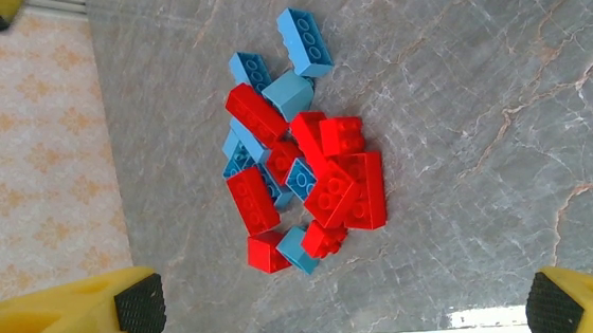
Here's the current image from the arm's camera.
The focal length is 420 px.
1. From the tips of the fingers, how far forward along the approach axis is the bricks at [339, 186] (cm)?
That'd be 21.7 cm.
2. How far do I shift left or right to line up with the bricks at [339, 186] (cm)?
About 0.4 cm left.
